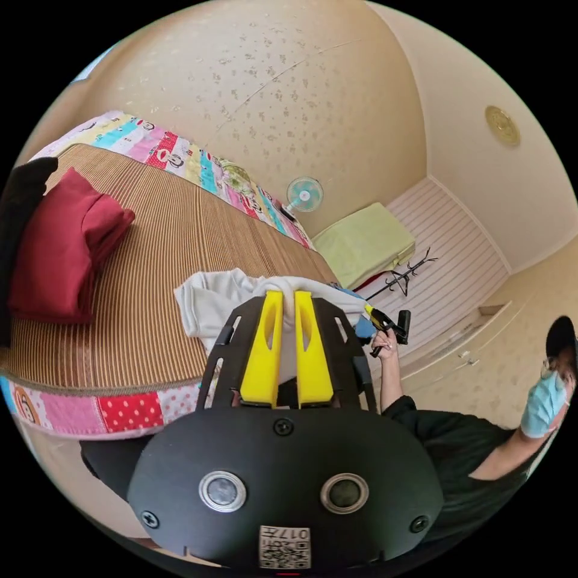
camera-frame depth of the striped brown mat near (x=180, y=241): 40.4 centimetres.
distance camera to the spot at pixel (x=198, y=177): 66.9 centimetres.
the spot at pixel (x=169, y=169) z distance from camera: 50.4 centimetres.
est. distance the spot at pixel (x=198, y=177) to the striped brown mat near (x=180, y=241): 55.1 centimetres.
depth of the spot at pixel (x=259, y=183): 136.4 centimetres.
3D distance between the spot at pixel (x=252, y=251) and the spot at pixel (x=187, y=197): 35.2 centimetres.
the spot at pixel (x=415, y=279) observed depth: 208.5 centimetres.
